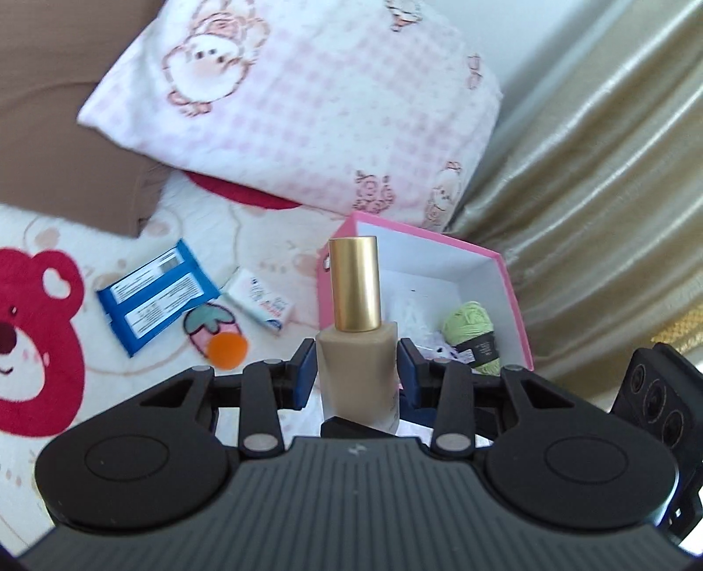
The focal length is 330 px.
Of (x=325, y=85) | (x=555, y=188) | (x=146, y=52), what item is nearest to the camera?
(x=146, y=52)

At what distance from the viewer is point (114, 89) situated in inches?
9.77

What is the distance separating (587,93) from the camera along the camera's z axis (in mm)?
512

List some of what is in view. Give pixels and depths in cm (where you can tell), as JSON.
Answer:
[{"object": "pink box", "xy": [507, 290], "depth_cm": 48.9}, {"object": "green yarn ball", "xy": [472, 334], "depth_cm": 45.2}, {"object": "beige foundation bottle", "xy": [357, 365], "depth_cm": 13.6}, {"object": "blue wipes pack", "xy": [154, 300], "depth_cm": 30.6}, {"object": "bear-print blanket", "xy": [40, 343]}, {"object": "small white box", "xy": [264, 302], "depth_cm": 37.2}]

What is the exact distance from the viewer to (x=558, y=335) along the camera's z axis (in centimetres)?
67.1

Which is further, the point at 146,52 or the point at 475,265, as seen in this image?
the point at 475,265

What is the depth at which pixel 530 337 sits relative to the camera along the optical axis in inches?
28.81

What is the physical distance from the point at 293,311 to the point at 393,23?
1.416 feet

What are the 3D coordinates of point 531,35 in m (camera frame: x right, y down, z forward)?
(0.441, -0.585, 0.567)

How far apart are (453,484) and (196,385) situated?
71mm

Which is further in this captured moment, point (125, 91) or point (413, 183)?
point (413, 183)

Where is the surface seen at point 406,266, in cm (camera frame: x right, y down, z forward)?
(8.2, -0.7, 51.5)

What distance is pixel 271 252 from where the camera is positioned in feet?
1.408

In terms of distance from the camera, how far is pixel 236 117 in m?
0.329

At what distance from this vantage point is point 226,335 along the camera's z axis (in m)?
0.318

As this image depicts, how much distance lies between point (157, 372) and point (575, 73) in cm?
93.3

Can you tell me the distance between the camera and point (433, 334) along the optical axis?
0.490 metres

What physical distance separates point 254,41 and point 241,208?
22.7cm
